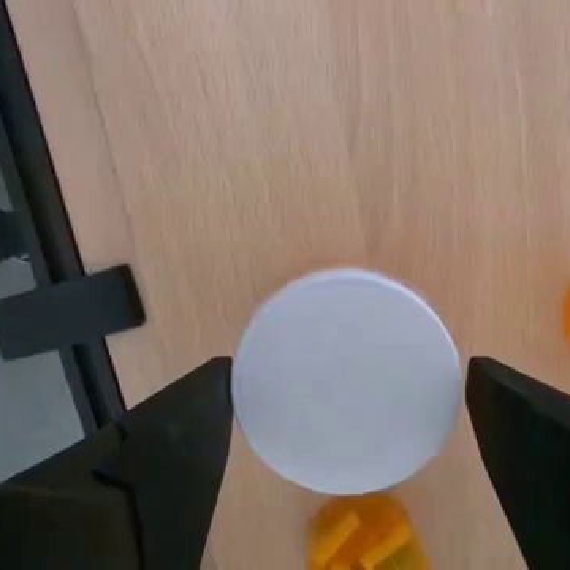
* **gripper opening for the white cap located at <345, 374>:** 4 centimetres
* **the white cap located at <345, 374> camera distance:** 9 centimetres
